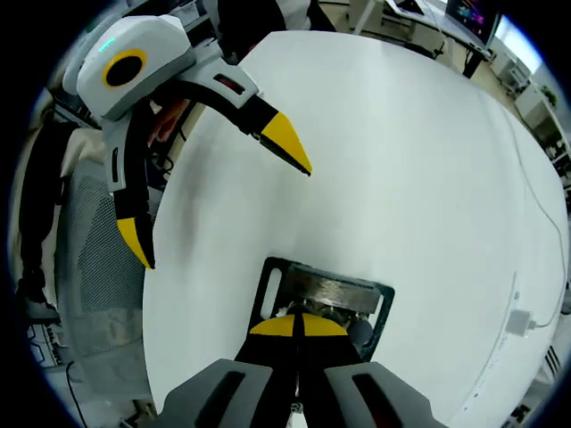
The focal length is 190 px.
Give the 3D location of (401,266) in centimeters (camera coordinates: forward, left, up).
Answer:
(17.2, -10.9, -4.2)

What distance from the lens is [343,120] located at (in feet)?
0.677

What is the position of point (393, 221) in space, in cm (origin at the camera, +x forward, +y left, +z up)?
(18.0, -10.3, 0.4)

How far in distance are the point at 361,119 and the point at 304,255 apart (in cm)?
18.3

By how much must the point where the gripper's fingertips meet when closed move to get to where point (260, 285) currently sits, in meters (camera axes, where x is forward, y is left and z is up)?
(0.056, 0.040, 0.001)

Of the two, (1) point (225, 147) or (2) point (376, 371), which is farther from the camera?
(1) point (225, 147)

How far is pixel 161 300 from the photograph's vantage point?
19.7 centimetres

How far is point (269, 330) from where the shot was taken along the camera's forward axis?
8.6cm

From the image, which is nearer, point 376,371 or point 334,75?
point 376,371

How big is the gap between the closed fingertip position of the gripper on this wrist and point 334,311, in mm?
26

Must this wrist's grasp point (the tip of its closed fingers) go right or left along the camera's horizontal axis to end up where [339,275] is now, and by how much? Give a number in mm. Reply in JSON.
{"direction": "right", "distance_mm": 35}

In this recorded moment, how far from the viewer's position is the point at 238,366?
2.01 inches

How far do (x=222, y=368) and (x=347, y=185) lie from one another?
18.8 centimetres

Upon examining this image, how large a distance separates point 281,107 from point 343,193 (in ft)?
0.482

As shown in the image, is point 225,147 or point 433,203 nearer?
point 433,203

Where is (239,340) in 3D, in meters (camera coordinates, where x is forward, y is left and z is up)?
(0.178, 0.063, -0.128)

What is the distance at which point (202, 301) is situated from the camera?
19.0cm

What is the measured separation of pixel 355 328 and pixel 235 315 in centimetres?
13.2

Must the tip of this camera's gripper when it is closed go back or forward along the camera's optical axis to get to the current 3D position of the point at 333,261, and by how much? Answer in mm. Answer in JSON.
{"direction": "forward", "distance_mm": 56}

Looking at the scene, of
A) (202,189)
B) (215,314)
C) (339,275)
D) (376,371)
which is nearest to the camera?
(376,371)

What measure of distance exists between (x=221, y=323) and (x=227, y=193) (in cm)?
15.0

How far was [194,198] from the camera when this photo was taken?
213 millimetres

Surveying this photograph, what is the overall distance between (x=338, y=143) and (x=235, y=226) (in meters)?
0.151

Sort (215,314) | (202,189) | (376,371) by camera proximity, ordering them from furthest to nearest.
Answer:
(202,189)
(215,314)
(376,371)

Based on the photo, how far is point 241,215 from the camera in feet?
0.658

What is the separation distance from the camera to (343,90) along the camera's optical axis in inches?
8.50

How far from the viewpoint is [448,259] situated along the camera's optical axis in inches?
6.46
